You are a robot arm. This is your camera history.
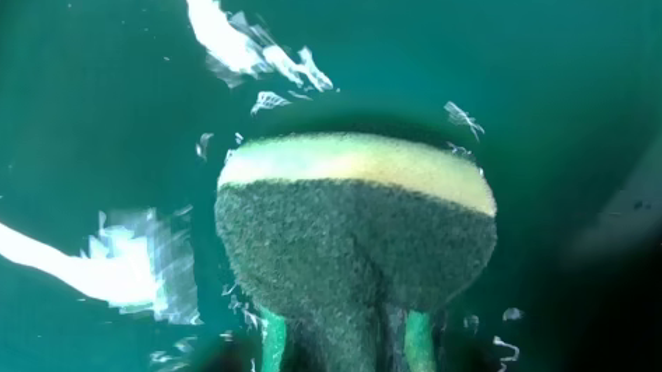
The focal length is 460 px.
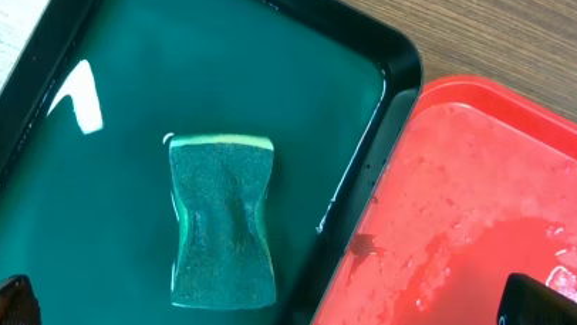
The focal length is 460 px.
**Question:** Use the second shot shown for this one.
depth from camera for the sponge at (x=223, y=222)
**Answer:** Close to 9.5 inches.

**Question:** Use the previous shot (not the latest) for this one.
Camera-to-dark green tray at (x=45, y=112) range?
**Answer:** Roughly 4.4 inches.

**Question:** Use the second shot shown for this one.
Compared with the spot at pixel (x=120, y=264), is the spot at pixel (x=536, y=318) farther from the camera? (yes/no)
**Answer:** no

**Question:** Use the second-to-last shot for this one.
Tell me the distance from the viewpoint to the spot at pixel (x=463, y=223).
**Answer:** That's 3.2 inches.

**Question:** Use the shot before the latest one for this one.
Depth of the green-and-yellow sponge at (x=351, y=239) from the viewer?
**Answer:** The camera is 3.2 inches from the green-and-yellow sponge at (x=351, y=239).

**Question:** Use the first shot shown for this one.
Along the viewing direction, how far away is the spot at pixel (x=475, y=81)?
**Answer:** Roughly 4.2 inches from the viewpoint.

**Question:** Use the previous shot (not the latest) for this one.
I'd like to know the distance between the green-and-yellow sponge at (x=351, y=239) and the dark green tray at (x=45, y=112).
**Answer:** Somewhere around 3.3 inches.

